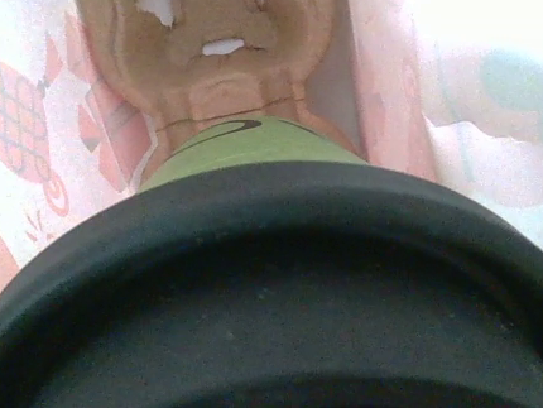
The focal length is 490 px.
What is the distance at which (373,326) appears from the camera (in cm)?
4.8

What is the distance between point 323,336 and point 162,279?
0.020 m

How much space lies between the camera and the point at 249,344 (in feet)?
0.153

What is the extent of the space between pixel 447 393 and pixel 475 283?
0.018m

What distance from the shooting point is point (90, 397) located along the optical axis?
49 millimetres

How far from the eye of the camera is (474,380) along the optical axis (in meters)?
0.046

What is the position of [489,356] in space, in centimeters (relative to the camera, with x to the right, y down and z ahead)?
(2.2, 1.6, 5.0)

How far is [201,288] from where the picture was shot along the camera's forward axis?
5.3 centimetres

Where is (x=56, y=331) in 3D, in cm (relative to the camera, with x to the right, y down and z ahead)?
(-2.5, 1.5, 5.8)

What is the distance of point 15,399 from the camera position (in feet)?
0.198

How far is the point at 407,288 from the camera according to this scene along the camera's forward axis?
0.175 ft

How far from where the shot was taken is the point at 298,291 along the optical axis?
0.169ft

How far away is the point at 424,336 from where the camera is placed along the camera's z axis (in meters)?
0.049

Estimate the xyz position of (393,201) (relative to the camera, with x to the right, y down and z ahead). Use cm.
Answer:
(1.3, 0.0, 5.4)
